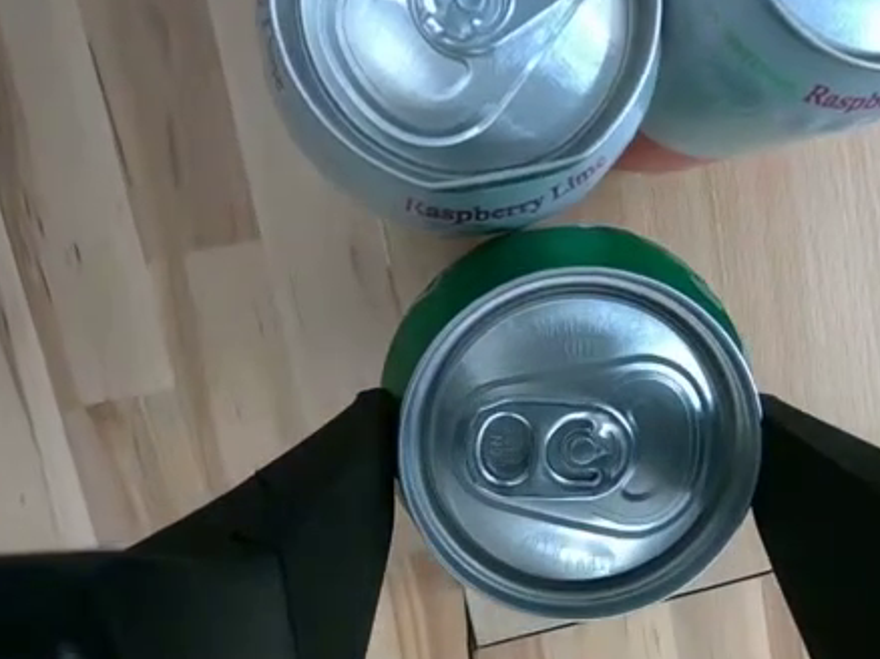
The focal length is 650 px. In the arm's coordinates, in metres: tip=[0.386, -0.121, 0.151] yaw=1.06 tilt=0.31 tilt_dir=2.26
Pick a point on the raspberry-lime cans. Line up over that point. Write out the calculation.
Raspberry-lime cans: pixel (455, 67)
Spot straight below the gripper: (587, 418)
Offset right in the picture ≈ -0.022 m
Offset up in the picture ≈ 0.053 m
Picture right, in the arm's axes = (cos(yaw), sin(yaw)) = (cos(1.06), sin(1.06)) = (0.489, 0.872)
Picture up, in the arm's axes = (-sin(yaw), cos(yaw)) = (-0.872, 0.489)
Move = offset right × picture right + offset up × picture up = -0.022 × (0.489, 0.872) + 0.053 × (-0.872, 0.489) = (-0.057, 0.007) m
Target = tip + move = (0.386, -0.121) + (-0.057, 0.007) = (0.329, -0.114) m
Length of the move = √((-0.057)² + 0.007²) = 0.057 m
Lined up before moving (within 0.02 m)? 0.057 ≥ 0.02, so no
